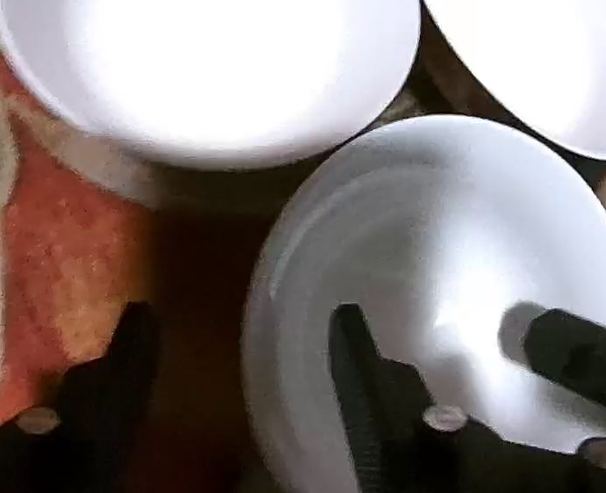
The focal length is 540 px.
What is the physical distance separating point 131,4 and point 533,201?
0.418 feet

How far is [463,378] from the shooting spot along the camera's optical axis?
151 millimetres

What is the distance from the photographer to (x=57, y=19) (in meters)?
0.12

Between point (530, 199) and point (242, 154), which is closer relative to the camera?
point (242, 154)

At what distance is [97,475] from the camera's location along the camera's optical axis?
0.07 metres

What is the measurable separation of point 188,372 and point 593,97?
16.7 centimetres

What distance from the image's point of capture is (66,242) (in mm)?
141

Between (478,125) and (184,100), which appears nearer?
(478,125)

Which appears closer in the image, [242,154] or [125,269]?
[242,154]

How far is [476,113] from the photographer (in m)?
0.14

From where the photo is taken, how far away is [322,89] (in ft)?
0.46

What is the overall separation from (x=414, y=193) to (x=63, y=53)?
0.10m

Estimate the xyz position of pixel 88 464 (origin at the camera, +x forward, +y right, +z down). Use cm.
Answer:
(7.3, -3.1, 3.4)

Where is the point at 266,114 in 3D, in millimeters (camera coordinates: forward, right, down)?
(146, -10, -36)

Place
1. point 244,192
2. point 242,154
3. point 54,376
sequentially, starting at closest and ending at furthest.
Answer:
point 242,154, point 54,376, point 244,192

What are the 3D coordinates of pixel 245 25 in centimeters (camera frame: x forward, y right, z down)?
(15.2, -1.7, -6.6)

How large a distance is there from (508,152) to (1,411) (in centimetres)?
15.1

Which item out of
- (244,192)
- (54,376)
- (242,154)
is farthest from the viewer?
(244,192)

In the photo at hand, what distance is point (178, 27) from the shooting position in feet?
0.49

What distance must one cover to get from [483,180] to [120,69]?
0.342 feet

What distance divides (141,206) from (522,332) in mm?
117

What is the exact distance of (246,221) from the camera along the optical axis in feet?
0.52

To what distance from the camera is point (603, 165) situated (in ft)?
0.67
